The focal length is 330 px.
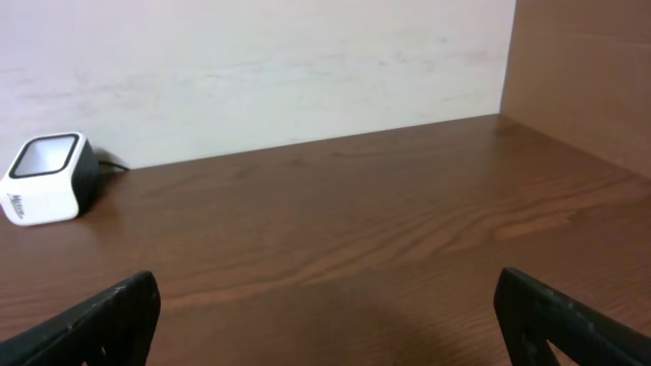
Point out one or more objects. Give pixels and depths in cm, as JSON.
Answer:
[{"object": "scanner", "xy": [46, 178], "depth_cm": 41.9}]

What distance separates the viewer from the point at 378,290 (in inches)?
11.95

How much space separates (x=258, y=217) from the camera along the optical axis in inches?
16.58

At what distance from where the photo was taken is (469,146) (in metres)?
0.56

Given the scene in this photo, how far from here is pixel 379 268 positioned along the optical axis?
0.33 m

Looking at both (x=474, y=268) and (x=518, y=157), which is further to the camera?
(x=518, y=157)

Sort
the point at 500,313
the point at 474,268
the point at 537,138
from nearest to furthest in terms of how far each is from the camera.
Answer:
the point at 500,313, the point at 474,268, the point at 537,138

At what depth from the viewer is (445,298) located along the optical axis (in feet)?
0.95

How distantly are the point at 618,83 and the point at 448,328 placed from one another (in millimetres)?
447

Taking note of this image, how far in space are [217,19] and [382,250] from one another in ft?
1.36

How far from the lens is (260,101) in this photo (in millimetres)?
563

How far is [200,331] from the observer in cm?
27.8

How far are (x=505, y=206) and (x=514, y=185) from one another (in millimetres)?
59

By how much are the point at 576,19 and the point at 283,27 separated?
1.467 ft

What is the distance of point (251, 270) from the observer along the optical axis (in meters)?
0.34

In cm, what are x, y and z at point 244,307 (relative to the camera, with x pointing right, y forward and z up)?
(-7.0, 29.7, -11.4)

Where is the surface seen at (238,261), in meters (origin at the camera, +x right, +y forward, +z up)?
(-0.090, 0.352, -0.086)

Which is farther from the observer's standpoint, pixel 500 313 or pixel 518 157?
pixel 518 157
